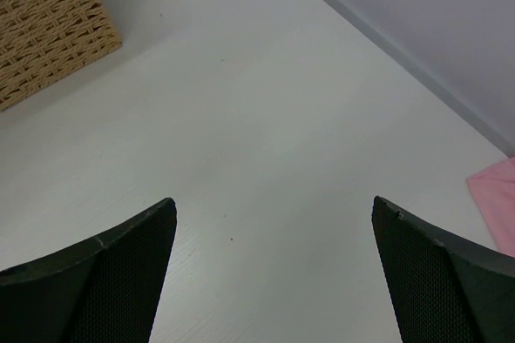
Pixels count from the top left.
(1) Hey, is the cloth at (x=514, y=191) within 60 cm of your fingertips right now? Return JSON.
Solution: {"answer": true}
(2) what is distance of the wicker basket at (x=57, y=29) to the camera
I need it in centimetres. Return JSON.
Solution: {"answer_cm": 40.9}
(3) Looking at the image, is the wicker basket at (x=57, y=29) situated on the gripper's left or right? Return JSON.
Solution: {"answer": "left"}
